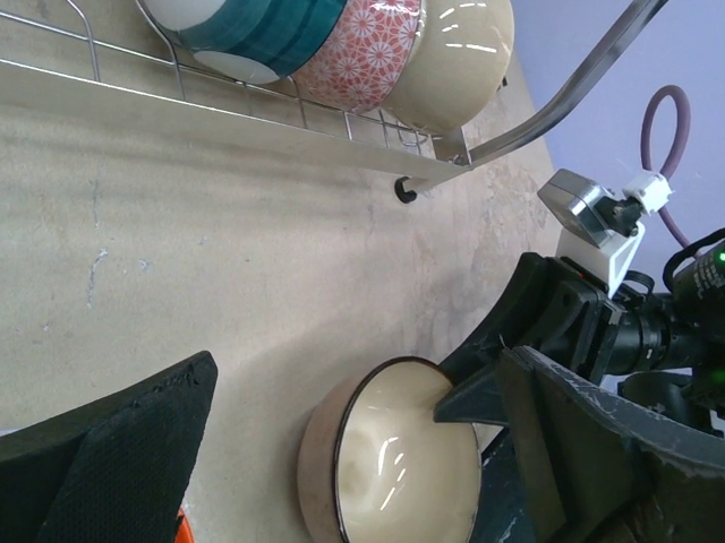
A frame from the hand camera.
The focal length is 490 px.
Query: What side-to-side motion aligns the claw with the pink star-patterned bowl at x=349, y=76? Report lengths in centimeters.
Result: Left by 1.5 cm.
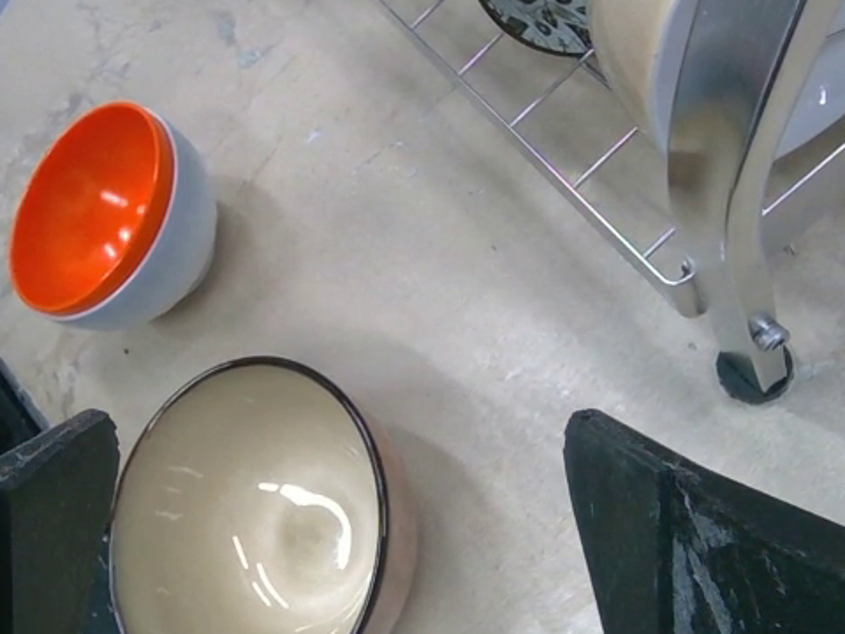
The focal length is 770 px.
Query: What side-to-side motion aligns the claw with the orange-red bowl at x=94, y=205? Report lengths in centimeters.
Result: Left by 13.5 cm.
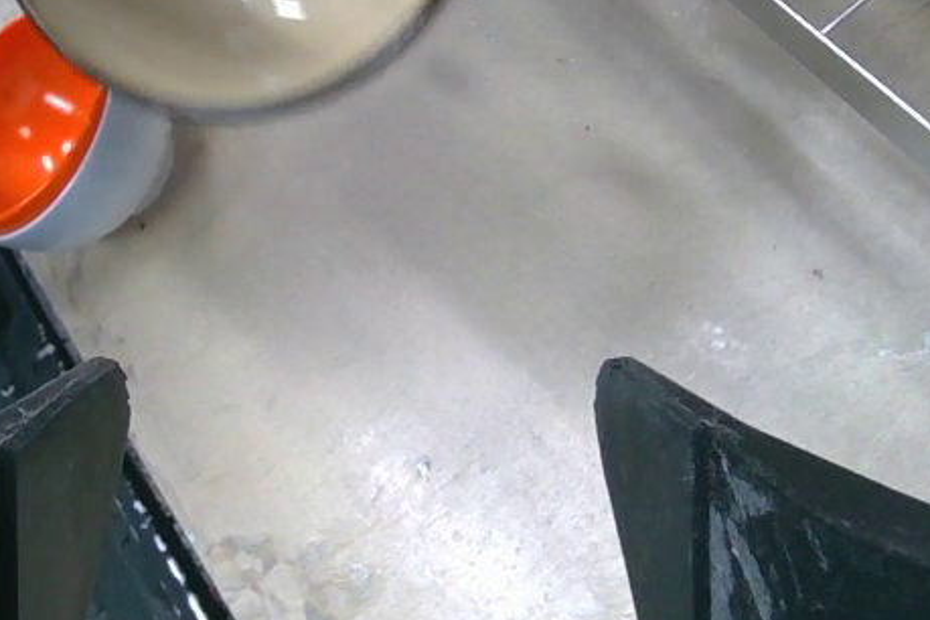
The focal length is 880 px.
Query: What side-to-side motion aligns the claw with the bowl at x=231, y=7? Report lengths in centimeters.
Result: Left by 3.4 cm.
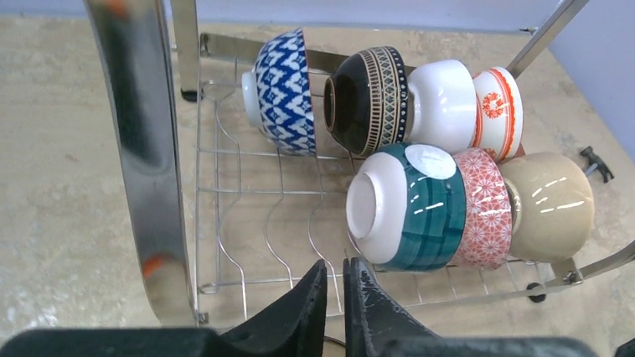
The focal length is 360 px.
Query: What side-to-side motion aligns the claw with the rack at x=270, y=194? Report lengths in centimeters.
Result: Left by 8.7 cm.
